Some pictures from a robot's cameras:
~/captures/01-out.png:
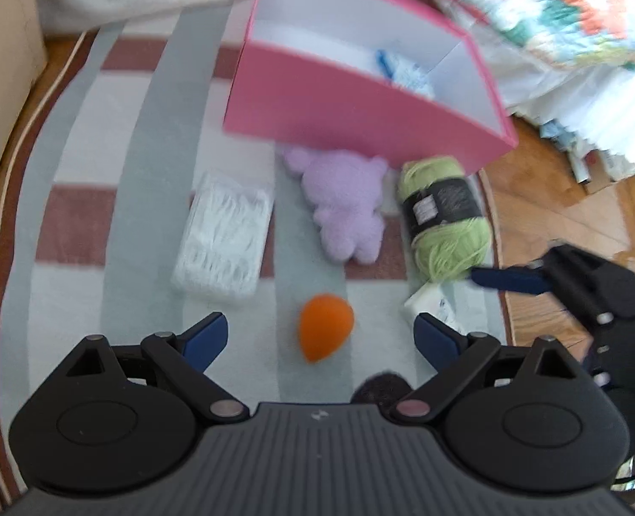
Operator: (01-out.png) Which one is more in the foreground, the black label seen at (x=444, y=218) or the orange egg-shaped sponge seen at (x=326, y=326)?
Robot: The orange egg-shaped sponge.
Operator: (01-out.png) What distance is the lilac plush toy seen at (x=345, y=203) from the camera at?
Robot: 10.1 inches.
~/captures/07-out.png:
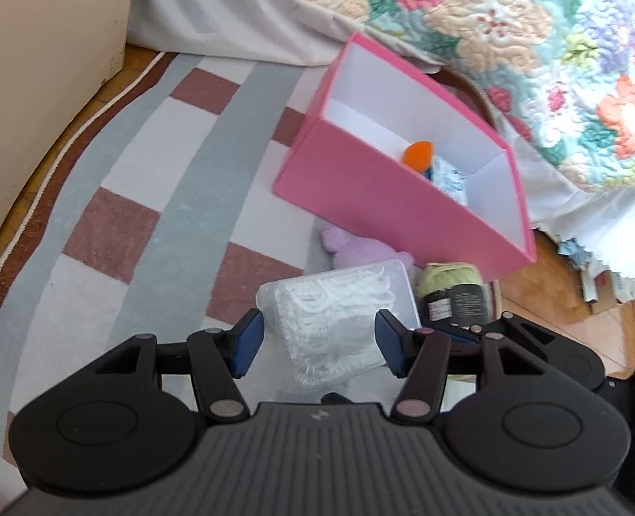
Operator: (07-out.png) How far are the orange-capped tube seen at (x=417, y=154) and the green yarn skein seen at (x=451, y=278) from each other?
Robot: 7.2 inches.
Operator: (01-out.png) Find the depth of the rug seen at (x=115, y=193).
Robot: 8.5 inches.
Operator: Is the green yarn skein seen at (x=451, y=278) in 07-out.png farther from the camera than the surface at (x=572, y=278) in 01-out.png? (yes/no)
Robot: Yes.
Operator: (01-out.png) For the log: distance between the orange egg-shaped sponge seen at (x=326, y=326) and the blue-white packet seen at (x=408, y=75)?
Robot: 13.4 inches.
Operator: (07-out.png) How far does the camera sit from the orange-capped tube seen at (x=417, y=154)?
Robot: 15.4 inches.
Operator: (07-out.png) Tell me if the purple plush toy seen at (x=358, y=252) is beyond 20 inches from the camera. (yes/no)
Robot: No.
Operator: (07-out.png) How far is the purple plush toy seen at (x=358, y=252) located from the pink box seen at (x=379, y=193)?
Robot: 2.2 inches.
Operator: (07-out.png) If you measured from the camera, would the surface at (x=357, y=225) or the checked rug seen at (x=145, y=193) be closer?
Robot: The checked rug seen at (x=145, y=193).
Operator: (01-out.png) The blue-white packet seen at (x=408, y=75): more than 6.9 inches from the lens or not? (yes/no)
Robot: Yes.
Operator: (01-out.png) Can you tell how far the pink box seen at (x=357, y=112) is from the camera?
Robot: 9.6 inches.
